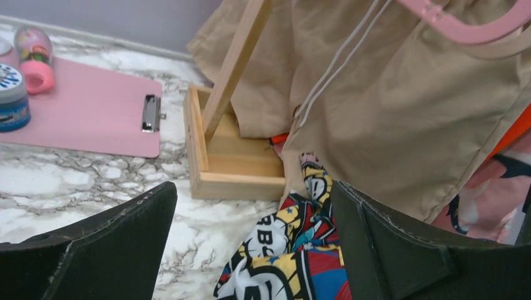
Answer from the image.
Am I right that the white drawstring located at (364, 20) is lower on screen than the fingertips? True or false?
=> false
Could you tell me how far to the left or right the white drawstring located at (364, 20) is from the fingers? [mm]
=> 146 mm to the right
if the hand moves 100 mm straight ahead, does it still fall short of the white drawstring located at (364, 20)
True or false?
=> true
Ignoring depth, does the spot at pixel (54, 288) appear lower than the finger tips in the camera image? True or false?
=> true
